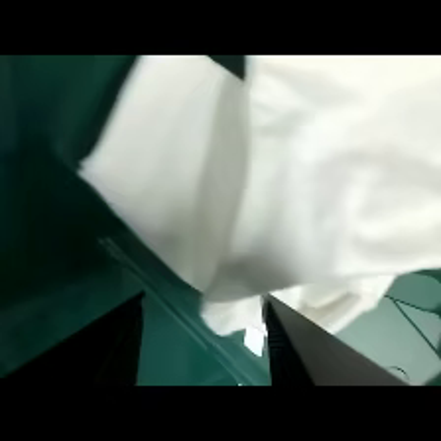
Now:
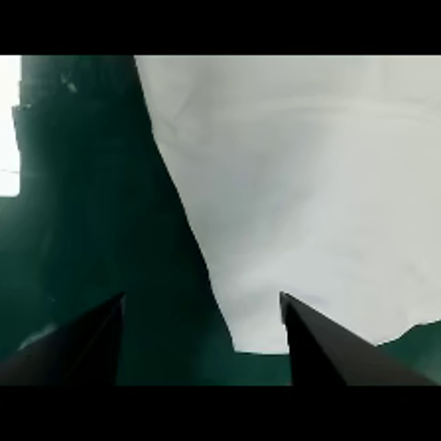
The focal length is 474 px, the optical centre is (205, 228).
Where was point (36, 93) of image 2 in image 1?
out of view
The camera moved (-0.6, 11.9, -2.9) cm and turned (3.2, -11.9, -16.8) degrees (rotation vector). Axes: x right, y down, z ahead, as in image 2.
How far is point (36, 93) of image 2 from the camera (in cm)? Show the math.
Match in image 1: out of view, so can't triangulate
Estimated depth ≈ 21.2 cm
